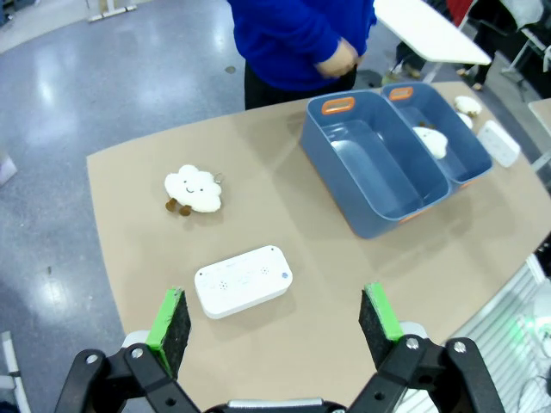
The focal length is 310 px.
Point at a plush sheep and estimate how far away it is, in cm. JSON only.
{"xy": [194, 187], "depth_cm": 49.7}
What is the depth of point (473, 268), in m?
0.560
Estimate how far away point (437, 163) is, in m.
0.544
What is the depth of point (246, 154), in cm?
59.8
